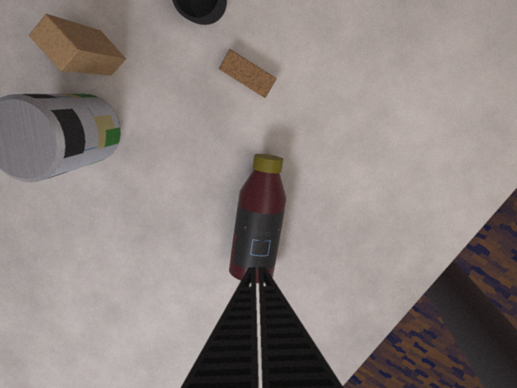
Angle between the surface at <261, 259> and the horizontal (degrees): 24°
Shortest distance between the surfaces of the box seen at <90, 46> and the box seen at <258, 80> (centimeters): 10.1 cm
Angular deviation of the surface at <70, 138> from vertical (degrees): 0°
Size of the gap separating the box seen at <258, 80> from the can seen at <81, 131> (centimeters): 12.4 cm
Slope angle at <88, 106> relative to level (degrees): 90°
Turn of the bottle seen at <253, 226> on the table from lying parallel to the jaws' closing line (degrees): 80°
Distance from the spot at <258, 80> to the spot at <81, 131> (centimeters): 17.2 cm
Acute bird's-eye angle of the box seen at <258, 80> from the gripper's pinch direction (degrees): 33°
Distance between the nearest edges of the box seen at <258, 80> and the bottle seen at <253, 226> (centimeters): 5.6 cm
